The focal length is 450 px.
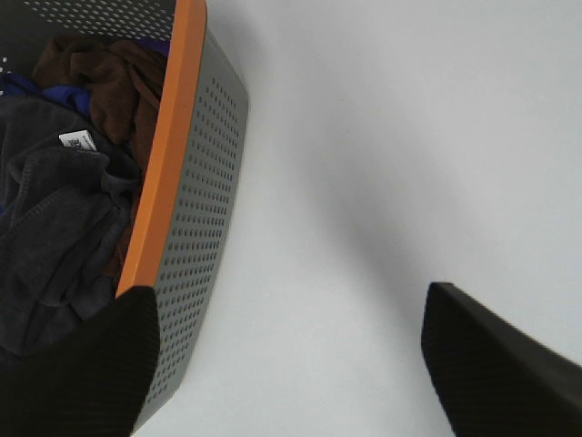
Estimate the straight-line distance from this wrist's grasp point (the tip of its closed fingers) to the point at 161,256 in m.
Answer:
0.168

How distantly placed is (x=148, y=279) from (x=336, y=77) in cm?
27.7

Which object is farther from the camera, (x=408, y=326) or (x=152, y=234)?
(x=408, y=326)

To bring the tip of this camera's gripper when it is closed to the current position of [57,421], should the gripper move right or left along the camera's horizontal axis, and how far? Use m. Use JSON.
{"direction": "left", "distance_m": 0.036}

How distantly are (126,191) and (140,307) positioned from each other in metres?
0.297

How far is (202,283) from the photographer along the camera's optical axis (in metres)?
0.389

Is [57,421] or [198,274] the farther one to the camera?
[198,274]

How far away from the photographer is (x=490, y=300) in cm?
39.6

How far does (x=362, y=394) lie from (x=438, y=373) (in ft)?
1.069

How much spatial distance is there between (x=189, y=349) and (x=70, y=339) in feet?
1.155

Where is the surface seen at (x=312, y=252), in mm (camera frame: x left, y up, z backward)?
(-22, -52, -429)

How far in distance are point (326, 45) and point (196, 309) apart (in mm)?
281

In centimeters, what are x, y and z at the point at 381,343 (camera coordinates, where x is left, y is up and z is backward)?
(-8.4, -13.1, -40.9)

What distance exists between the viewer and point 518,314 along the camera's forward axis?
1.282 feet

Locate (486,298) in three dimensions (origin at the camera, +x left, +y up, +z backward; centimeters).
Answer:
(-17.3, -8.7, -39.7)

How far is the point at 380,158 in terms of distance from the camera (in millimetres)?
427

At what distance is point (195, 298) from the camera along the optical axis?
383mm

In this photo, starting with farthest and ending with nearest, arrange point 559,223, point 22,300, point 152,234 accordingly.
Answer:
point 559,223 > point 22,300 > point 152,234

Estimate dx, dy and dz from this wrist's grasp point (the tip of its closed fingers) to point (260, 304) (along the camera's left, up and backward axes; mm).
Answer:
(28, -70, -311)

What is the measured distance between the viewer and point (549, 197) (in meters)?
0.397

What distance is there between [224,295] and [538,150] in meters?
0.319

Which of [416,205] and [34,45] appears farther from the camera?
[34,45]

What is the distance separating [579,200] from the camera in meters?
0.392

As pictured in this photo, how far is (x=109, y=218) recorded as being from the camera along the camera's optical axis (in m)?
0.378

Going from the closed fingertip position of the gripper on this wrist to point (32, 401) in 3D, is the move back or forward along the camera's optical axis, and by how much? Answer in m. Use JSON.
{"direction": "back", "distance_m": 0.053}

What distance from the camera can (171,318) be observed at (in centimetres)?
34.0

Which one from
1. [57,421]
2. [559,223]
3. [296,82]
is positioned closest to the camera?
[57,421]
